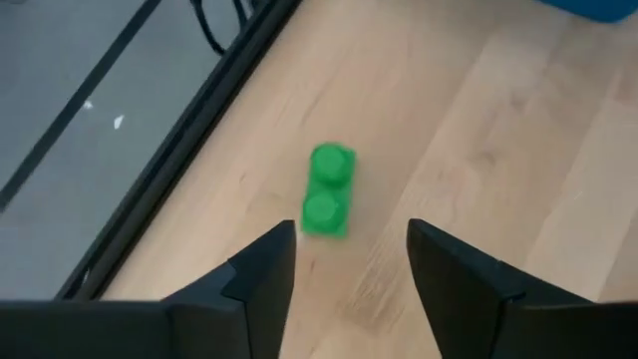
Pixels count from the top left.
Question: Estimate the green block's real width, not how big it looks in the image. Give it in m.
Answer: Probably around 0.031 m.

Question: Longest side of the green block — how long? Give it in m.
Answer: Somewhere around 0.059 m.

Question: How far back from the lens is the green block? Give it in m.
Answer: Approximately 0.207 m.

